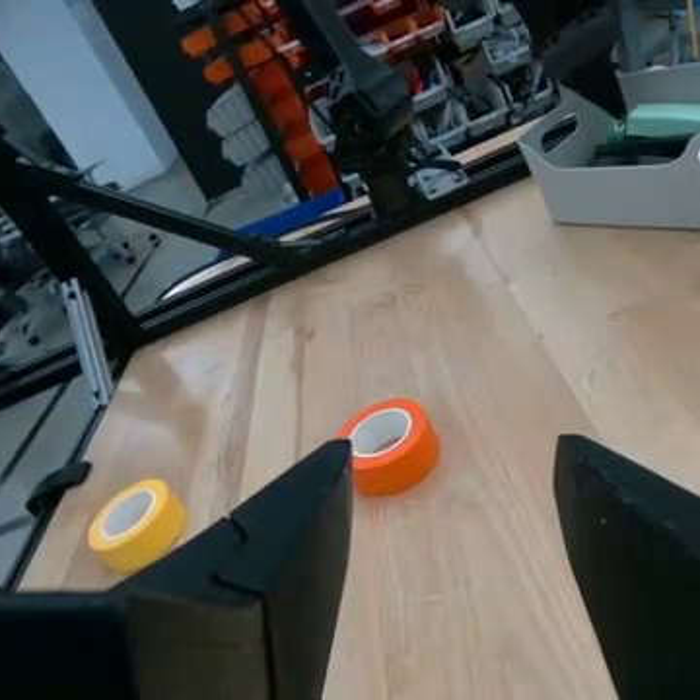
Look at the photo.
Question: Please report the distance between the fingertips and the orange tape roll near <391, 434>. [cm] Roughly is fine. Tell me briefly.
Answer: 29 cm away.

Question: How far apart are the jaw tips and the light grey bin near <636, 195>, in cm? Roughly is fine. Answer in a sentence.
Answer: It measures 44 cm.

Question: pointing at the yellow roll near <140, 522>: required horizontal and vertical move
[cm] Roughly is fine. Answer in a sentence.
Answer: Adjust 18 cm to the left and 20 cm down.

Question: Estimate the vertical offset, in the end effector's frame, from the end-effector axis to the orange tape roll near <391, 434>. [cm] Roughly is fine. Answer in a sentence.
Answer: For the arm to point straight at the orange tape roll near <391, 434>, its up/down shift in gripper coordinates is 13 cm down.

